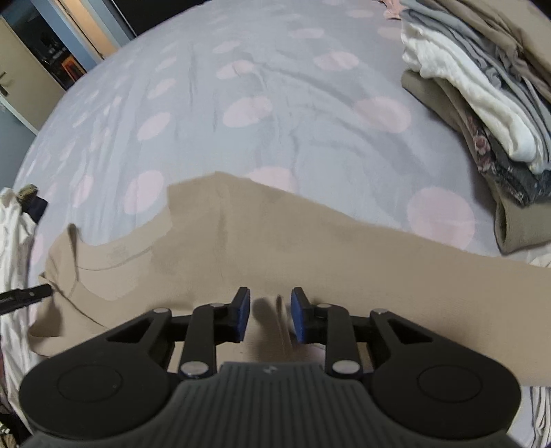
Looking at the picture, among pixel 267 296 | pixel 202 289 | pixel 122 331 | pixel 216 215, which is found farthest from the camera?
pixel 216 215

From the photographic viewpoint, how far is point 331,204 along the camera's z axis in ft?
0.784

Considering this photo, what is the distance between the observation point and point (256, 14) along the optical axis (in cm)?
54.4

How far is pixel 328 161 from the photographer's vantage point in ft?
0.853

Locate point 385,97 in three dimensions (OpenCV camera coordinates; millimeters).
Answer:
(149, -175, 281)

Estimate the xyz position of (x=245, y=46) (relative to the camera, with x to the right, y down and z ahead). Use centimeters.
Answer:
(-5.4, -39.2, 44.4)

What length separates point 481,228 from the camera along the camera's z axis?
0.602ft

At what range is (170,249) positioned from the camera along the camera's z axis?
0.240m

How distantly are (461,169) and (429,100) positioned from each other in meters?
0.101

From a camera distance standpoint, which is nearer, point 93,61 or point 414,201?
point 414,201

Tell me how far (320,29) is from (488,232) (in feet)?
1.606

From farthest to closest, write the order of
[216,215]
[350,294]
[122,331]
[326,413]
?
1. [216,215]
2. [350,294]
3. [122,331]
4. [326,413]

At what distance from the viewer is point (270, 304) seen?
190 millimetres

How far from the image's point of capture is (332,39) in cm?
37.9

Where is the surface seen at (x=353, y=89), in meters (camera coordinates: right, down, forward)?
(0.112, -0.192, 0.300)

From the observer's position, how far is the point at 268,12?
53.2 cm

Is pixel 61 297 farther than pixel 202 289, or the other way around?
pixel 61 297

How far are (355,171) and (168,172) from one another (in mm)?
237

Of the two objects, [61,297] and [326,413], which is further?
[61,297]

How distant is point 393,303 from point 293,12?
27.92 inches

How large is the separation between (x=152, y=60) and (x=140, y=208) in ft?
1.938

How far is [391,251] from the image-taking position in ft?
0.589

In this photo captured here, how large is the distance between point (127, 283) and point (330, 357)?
271mm
